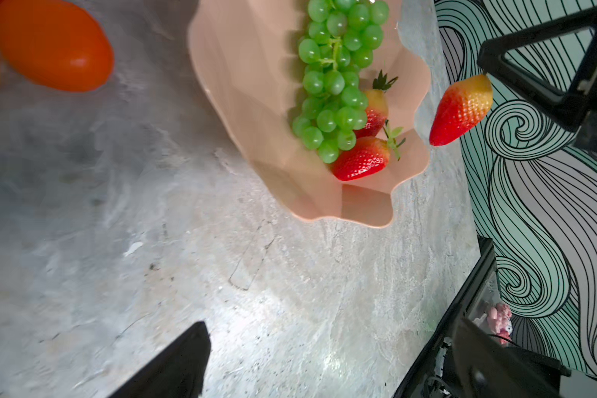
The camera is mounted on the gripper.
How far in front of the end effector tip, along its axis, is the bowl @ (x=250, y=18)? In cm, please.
around 17.1 cm
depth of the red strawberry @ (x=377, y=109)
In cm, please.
around 26.0 cm
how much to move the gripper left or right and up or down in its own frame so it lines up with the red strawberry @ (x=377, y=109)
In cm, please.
right by 4.6 cm / up by 3.3 cm
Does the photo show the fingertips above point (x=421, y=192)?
no
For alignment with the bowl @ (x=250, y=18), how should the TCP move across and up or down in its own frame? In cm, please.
left by 6.4 cm / up by 10.6 cm
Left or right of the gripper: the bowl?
left
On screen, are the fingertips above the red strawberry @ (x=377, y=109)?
no
